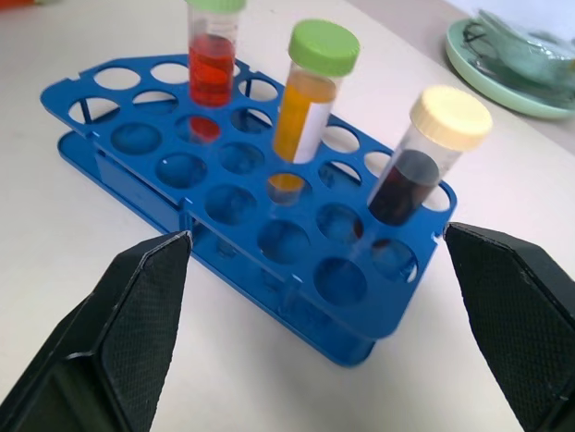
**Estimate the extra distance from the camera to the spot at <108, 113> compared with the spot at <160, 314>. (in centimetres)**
about 19.7 cm

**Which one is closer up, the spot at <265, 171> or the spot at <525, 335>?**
the spot at <525, 335>

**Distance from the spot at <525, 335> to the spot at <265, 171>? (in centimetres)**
about 16.6 cm

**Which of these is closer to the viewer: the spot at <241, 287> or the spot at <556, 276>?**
the spot at <556, 276>

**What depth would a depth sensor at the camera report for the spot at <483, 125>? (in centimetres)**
about 16.3 cm

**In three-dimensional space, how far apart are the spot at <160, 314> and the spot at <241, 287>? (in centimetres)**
about 13.4 cm

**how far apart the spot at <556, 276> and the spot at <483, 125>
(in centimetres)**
about 11.6 cm

